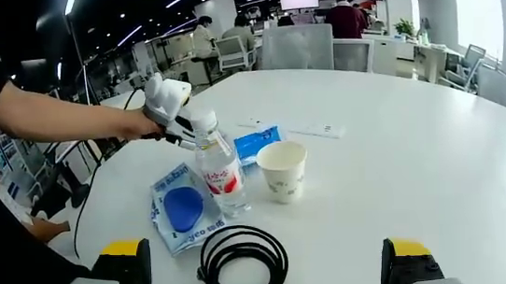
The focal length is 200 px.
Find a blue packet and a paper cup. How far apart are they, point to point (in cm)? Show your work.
Blue packet: at (251, 143), depth ≈ 42.3 cm
Paper cup: at (280, 160), depth ≈ 29.9 cm
Gap across the image ≈ 5.9 cm
Depth gap = 42.3 - 29.9 = 12.4 cm
Distance = √(gap across the image² + depth gap²) = √(5.9² + 12.4²) = 13.7 cm
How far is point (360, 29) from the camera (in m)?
2.197
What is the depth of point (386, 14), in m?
3.404
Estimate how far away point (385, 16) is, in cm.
351.4
